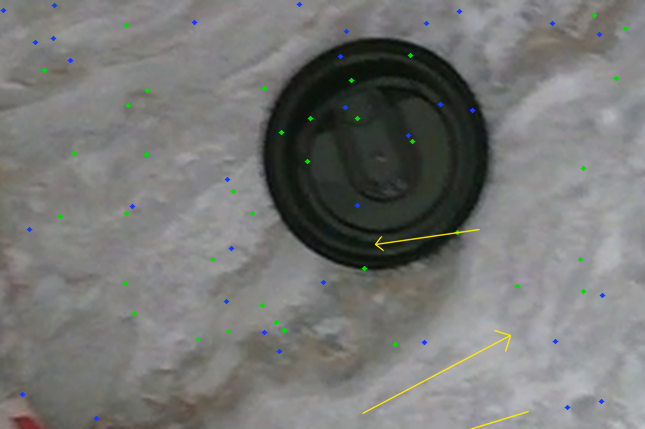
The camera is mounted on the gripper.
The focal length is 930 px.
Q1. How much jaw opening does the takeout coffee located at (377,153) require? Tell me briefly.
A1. Around 8.8 cm, I'd say.

